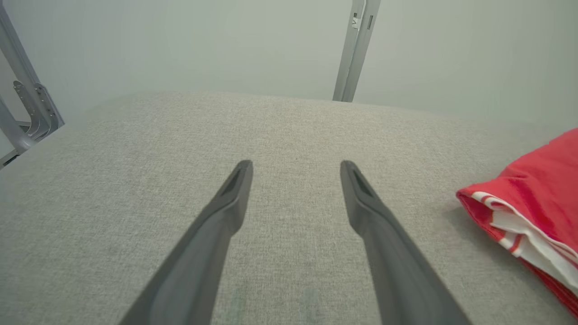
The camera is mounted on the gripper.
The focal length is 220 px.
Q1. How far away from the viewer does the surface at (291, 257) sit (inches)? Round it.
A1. 7 inches

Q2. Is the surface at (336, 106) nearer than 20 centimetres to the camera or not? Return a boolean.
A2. false

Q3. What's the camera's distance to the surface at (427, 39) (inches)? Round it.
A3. 25 inches

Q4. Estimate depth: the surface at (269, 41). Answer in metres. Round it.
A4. 0.63 metres

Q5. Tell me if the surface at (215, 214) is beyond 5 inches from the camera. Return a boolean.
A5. false

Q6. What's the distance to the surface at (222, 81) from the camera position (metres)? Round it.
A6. 0.70 metres

